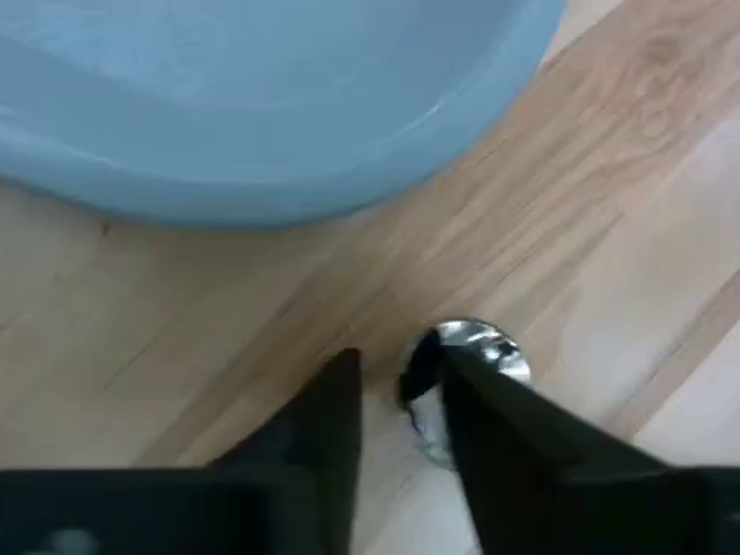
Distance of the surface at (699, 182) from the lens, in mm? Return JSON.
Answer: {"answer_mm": 143}
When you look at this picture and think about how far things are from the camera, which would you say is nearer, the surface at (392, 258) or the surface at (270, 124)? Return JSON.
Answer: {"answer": "surface at (270, 124)"}
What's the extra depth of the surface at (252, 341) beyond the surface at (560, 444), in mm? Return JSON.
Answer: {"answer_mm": 35}
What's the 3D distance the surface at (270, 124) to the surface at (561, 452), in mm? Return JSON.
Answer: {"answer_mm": 68}
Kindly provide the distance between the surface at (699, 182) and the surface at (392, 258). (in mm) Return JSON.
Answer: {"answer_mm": 97}
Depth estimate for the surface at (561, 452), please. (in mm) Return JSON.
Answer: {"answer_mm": 62}
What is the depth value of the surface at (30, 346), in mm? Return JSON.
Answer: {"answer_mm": 85}
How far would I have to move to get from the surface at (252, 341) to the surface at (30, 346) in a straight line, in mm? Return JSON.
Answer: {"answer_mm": 39}
